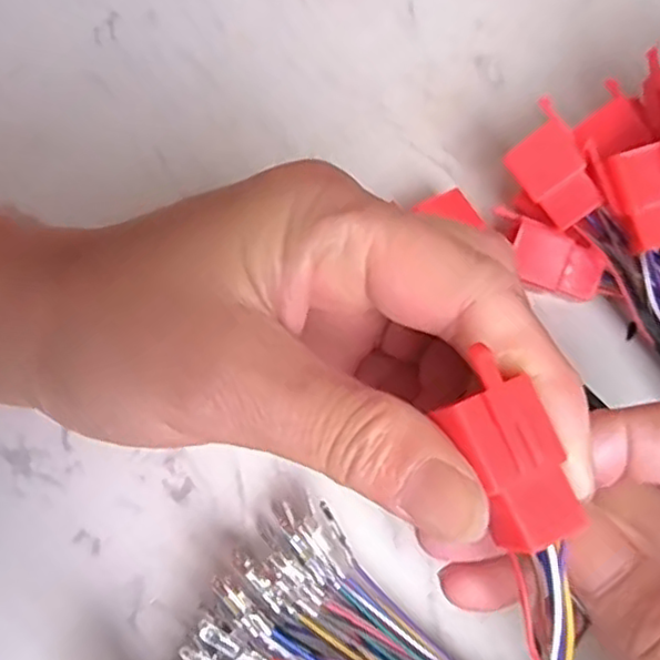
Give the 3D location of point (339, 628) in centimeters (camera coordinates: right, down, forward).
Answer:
(0.2, 8.2, 20.0)

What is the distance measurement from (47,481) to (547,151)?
185 millimetres

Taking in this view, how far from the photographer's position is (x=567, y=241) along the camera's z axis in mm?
236

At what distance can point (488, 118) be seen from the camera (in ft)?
0.908

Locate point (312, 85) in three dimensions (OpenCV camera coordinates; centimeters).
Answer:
(-0.7, -9.4, 27.4)

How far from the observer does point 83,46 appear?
271 mm

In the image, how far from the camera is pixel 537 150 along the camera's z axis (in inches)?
9.10

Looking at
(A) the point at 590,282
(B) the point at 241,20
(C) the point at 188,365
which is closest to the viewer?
(C) the point at 188,365

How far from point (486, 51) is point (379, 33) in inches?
1.68

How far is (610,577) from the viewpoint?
14.4 cm

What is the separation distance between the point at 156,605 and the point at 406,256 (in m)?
0.127

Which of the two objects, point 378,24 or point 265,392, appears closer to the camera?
point 265,392

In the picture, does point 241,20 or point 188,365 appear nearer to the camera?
point 188,365

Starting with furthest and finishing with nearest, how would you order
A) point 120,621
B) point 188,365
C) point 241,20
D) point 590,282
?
point 241,20
point 590,282
point 120,621
point 188,365

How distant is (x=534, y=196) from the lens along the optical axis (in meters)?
0.232

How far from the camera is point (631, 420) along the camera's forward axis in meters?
0.160

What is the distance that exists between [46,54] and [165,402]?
0.193 m

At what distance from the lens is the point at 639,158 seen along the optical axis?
0.218 metres

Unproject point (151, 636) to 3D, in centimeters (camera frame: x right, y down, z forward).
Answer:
(-5.0, 8.5, 19.9)

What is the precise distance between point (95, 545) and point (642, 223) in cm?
18.6

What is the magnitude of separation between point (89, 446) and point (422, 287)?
124mm

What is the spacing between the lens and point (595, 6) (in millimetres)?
304
